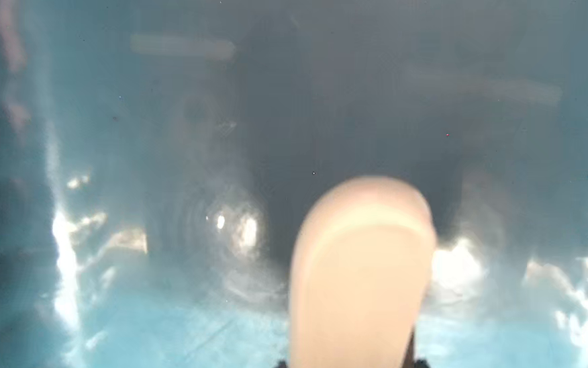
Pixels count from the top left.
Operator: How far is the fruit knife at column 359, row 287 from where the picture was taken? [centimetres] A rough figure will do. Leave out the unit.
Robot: 8
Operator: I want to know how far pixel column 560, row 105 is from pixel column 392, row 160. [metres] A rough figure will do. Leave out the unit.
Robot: 0.04
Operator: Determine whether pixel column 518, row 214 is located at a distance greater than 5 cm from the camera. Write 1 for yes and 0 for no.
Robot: 1
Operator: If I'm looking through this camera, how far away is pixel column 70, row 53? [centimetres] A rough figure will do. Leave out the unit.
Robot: 10
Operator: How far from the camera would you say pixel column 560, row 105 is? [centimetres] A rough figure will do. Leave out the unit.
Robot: 9
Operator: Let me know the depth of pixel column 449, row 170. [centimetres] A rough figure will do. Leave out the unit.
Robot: 10
